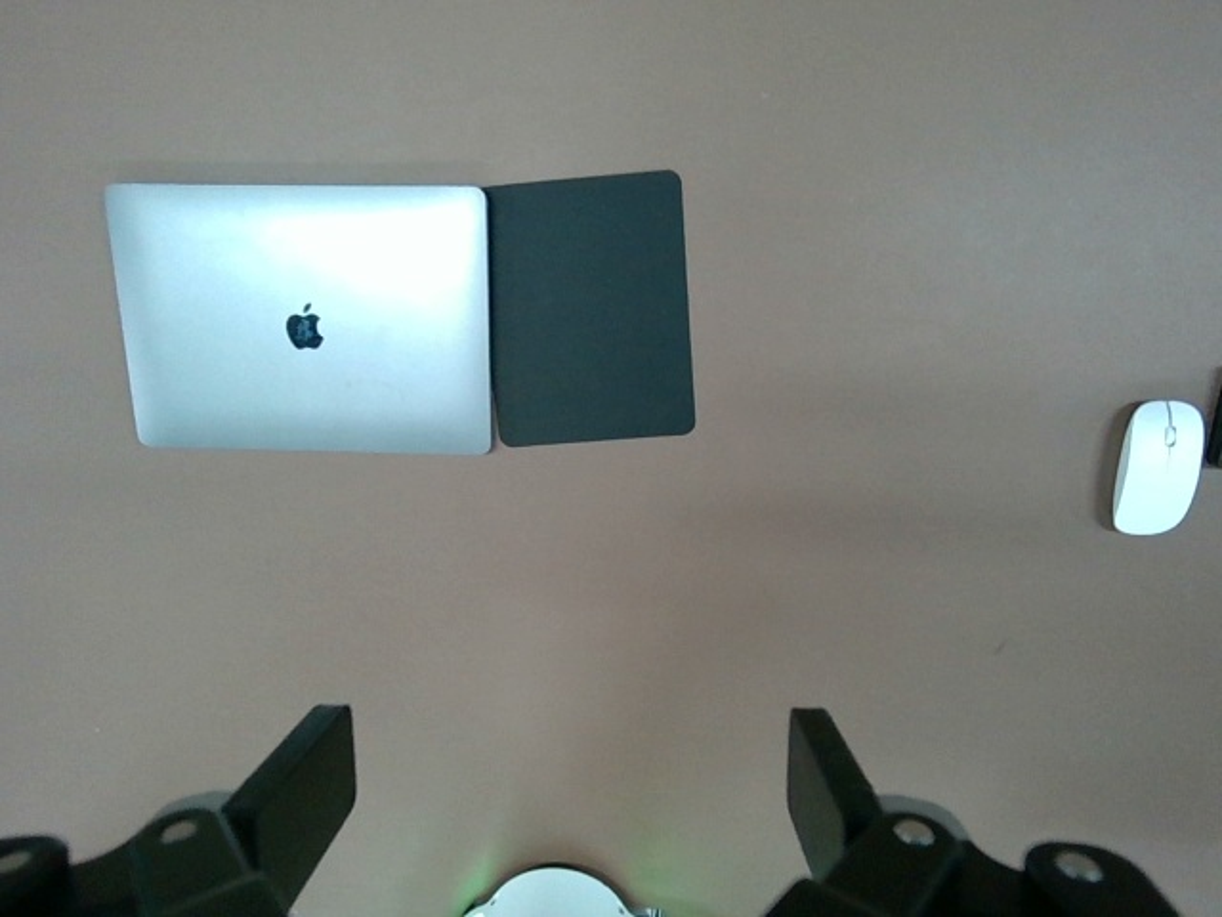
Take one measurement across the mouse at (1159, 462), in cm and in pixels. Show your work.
Real span ≈ 11.2 cm
Endpoints: (1148, 536), (1169, 402)
Span in the image = √((1169 − 1148)² + (536 − 402)²) = 136 px
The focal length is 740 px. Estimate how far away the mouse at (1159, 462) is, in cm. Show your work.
Depth = focal length × real span / span in the image = 740 × 11.2 / 136 = 60.9 cm
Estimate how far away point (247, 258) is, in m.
0.58
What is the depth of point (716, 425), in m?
0.61
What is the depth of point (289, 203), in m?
0.57
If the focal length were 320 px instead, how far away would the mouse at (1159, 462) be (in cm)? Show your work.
Depth = focal length × real span / span in the image = 320 × 11.2 / 136 = 26.4 cm
